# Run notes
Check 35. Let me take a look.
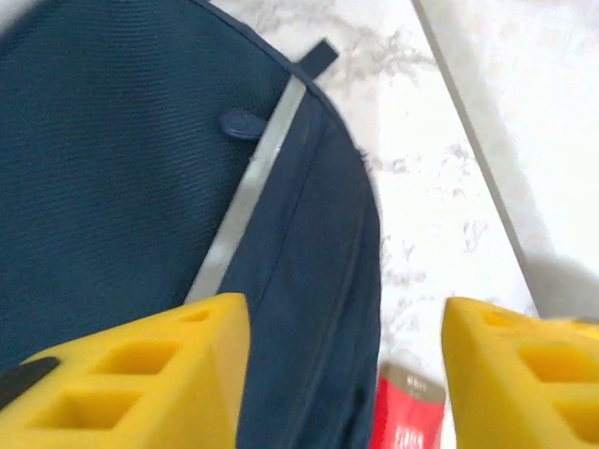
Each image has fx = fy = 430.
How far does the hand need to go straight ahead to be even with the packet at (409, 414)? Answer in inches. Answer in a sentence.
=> For the fingertips to be even with the packet at (409, 414), the arm must advance 5.7 in.
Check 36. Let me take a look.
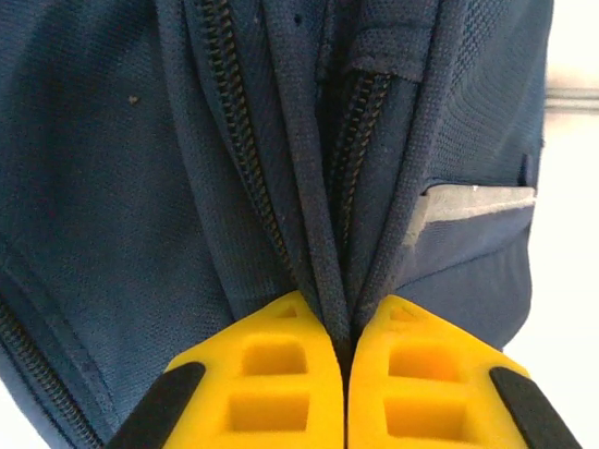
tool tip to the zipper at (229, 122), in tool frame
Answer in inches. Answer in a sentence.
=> The displacement from the fingertips to the zipper at (229, 122) in the end-effector frame is 0.8 in to the left, 1.8 in up and 0.2 in forward.
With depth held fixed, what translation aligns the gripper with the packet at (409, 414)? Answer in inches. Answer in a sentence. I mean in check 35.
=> Before approaching the packet at (409, 414), the arm must first move 2.1 in to the right and 10.5 in down.
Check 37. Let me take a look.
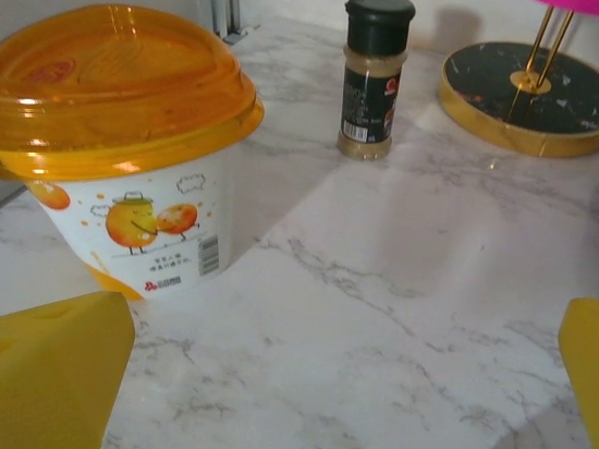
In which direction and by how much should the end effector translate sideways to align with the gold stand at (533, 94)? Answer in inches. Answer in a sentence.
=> The side-to-side move that centers the gripper on the gold stand at (533, 94) is 6.1 in to the right.
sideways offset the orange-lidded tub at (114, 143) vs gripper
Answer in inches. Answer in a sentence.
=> The left-right offset of the orange-lidded tub at (114, 143) with respect to the end effector is 2.9 in to the left.
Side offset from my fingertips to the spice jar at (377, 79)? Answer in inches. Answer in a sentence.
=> The lateral offset of the spice jar at (377, 79) from the gripper fingertips is 0.7 in to the right.
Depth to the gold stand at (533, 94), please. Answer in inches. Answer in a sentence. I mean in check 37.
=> The camera sees the gold stand at (533, 94) at a depth of 14.1 in.
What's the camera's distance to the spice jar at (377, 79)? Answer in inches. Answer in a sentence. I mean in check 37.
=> The range from the camera to the spice jar at (377, 79) is 10.3 in.
